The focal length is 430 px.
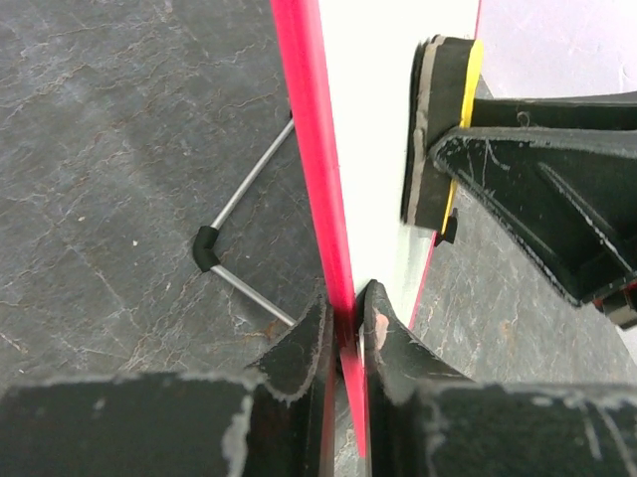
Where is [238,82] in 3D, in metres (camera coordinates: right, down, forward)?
(-0.054, -0.108, 0.302)

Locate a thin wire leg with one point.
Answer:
(239, 192)

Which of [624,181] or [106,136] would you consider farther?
[106,136]

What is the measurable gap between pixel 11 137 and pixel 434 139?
0.191 m

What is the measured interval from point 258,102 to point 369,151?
0.229m

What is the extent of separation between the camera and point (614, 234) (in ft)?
0.461

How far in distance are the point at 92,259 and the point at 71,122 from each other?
72mm

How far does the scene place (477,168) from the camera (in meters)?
0.149

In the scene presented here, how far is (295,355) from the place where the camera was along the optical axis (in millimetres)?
88

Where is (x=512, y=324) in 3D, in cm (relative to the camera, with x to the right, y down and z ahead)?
(19.4, 8.6, 41.3)

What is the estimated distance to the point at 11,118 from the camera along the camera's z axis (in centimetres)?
21.1

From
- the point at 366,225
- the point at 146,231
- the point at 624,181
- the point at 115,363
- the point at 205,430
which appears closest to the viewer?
the point at 205,430

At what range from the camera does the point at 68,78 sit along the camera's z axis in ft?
0.767

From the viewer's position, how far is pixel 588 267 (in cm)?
14.8

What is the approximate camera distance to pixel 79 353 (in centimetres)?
19.6

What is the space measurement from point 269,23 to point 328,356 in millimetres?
320

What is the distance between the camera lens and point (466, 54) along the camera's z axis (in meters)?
0.134

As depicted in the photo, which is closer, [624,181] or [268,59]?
[624,181]
